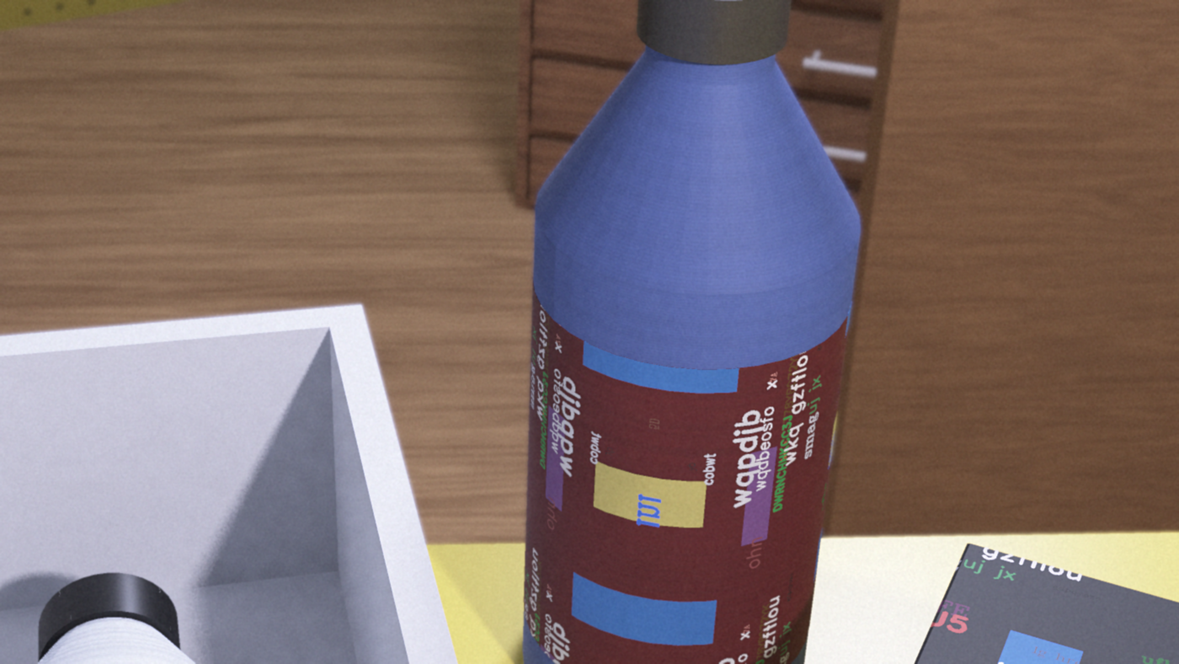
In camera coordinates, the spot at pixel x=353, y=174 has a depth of 2.52 m.
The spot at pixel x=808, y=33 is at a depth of 2.22 m.
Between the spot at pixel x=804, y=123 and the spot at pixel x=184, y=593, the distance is 0.20 m.
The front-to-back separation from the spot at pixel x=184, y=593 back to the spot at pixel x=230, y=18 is 2.46 m.
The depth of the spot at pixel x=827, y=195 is 0.39 m.
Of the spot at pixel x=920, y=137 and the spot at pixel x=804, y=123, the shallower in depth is the spot at pixel x=804, y=123.
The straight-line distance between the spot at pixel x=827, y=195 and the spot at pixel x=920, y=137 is 1.25 m.
